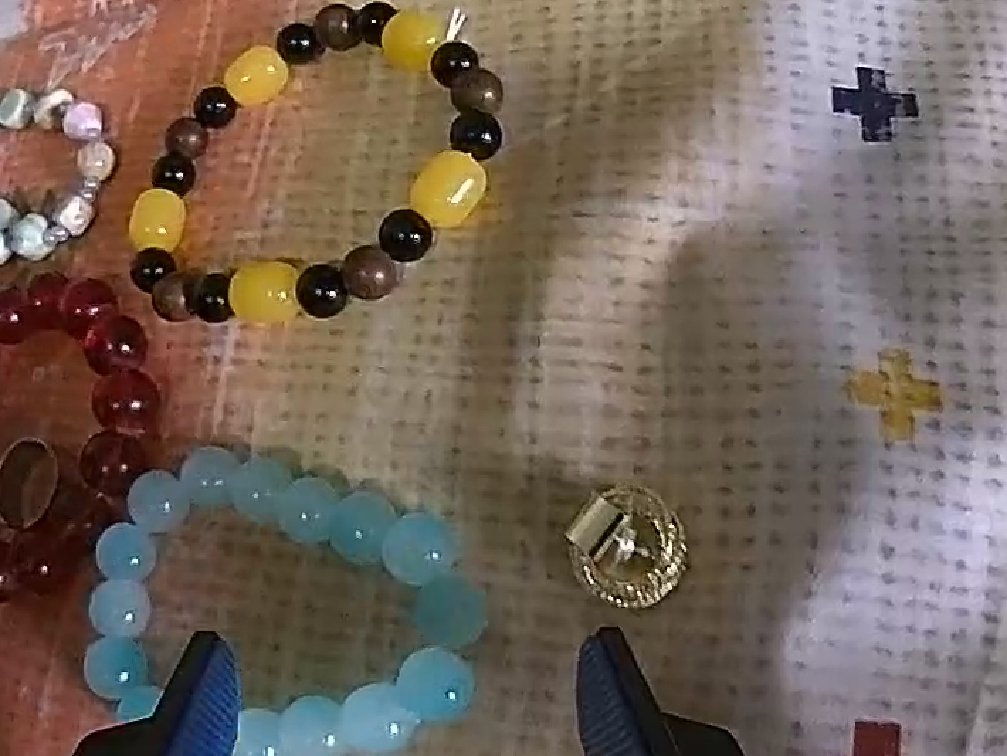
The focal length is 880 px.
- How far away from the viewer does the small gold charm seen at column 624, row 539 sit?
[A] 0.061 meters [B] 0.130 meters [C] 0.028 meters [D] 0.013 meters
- [B]
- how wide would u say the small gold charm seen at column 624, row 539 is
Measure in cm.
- 1.9 centimeters.
